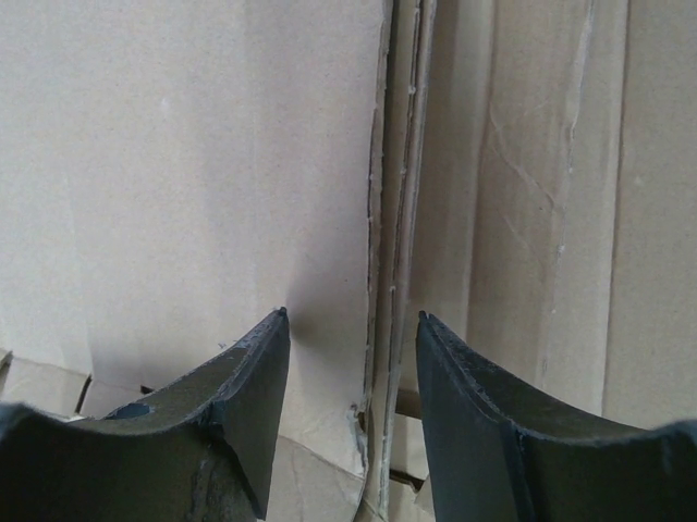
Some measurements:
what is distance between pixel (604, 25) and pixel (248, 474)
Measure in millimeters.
It comes to 135 millimeters.
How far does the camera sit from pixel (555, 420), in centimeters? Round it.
7 centimeters, roughly.
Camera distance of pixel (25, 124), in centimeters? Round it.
19 centimeters, roughly.
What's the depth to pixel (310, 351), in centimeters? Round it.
About 15 centimeters.
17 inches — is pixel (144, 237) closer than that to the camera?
yes
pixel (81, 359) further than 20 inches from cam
no
